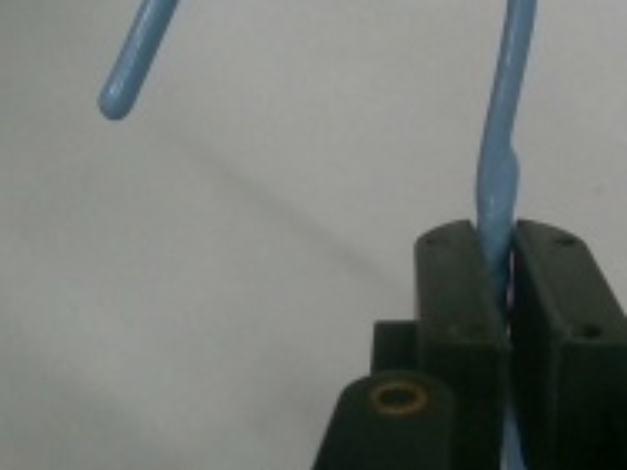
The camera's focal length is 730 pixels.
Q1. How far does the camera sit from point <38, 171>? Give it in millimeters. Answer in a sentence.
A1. The camera sees point <38, 171> at a depth of 223 millimeters.

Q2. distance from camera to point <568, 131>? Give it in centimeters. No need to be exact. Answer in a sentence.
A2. The range from the camera to point <568, 131> is 20 centimeters.

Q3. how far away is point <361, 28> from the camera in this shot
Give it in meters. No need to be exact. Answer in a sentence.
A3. In camera coordinates, point <361, 28> has a depth of 0.23 meters.

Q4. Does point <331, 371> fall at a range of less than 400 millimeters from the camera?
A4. yes

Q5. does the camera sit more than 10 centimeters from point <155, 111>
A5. yes

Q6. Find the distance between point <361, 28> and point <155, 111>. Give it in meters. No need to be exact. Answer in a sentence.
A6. The straight-line distance between point <361, 28> and point <155, 111> is 0.07 meters.

